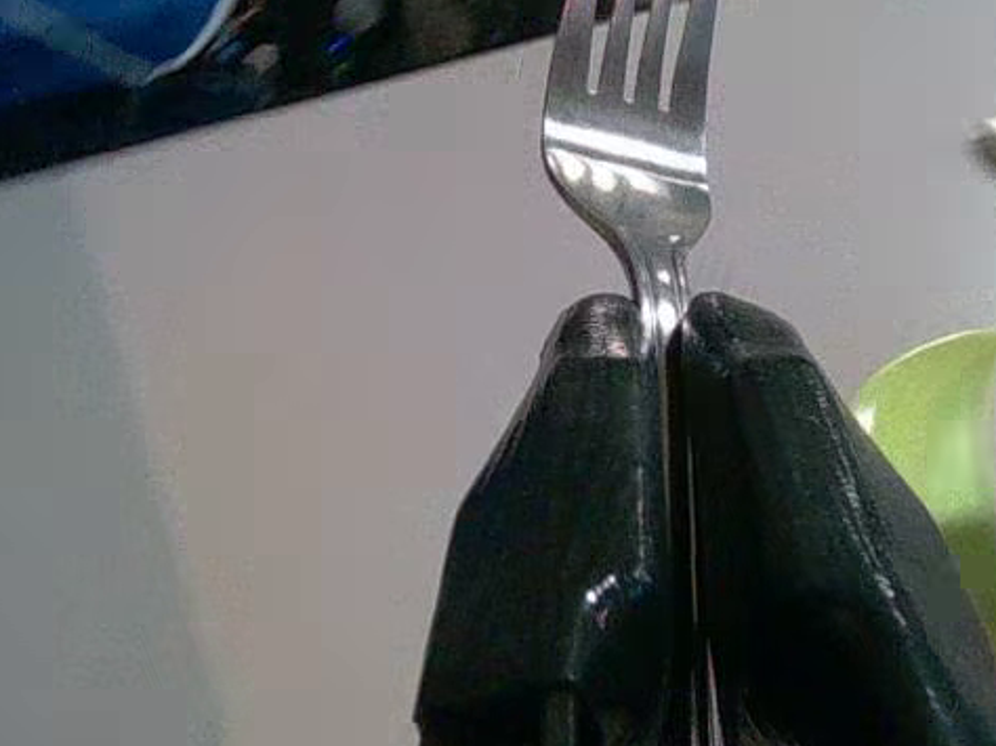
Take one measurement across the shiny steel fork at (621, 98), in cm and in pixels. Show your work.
Actual span ≈ 2.4 cm
Opposite edges: (546, 94), (704, 103)
Span in pixels = sqrt((704 - 546)^2 + (103 - 94)^2) = 158 px
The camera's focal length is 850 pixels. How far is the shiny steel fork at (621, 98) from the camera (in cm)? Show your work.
Distance = focal length * actual span / span in pixels = 850 * 2.4 / 158 = 12.9 cm
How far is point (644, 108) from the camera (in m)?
0.128
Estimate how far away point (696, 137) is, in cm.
12.7
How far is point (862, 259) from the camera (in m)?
0.352
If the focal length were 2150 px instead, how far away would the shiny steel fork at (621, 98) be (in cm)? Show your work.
Distance = focal length * actual span / span in pixels = 2150 * 2.4 / 158 = 32.7 cm
